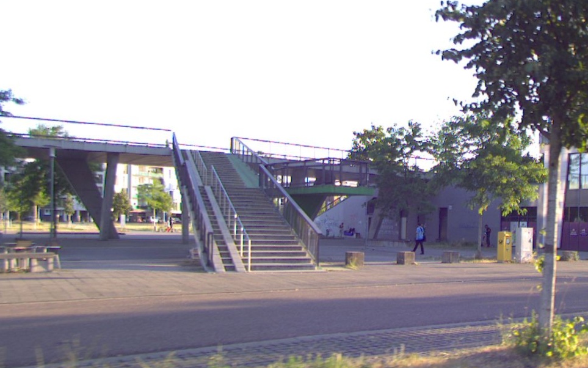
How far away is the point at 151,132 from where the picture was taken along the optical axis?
42506 millimetres

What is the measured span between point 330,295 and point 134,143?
30754 mm

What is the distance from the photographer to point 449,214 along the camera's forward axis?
52482 mm

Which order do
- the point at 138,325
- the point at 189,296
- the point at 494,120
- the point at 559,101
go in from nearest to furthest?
the point at 559,101 < the point at 494,120 < the point at 138,325 < the point at 189,296

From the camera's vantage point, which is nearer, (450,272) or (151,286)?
(151,286)

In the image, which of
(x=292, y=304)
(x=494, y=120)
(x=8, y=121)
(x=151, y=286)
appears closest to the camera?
(x=494, y=120)

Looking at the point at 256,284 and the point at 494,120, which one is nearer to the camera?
the point at 494,120

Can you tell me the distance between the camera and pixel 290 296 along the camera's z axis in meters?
13.4

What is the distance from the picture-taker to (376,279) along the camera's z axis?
16.5 m

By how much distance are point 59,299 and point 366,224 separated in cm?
5328

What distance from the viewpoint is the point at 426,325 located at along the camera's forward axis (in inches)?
384

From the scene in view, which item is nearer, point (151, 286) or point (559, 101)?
point (559, 101)

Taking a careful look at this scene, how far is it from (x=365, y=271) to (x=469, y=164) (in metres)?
10.3

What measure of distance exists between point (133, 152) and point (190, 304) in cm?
3253

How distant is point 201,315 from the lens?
10625mm

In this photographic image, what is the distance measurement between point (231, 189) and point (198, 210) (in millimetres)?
5867

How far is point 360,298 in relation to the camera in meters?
13.0

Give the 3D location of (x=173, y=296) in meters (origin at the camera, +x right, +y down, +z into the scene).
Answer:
(-2.44, 2.25, 12.90)

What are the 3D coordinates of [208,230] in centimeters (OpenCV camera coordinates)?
(-255, 139, 1901)

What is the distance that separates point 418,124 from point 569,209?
12.4 m

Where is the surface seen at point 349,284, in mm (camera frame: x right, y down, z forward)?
(1455, 2517, 15597)

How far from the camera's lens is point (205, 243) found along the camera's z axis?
20.6 meters

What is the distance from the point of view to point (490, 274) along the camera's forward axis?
18535 millimetres
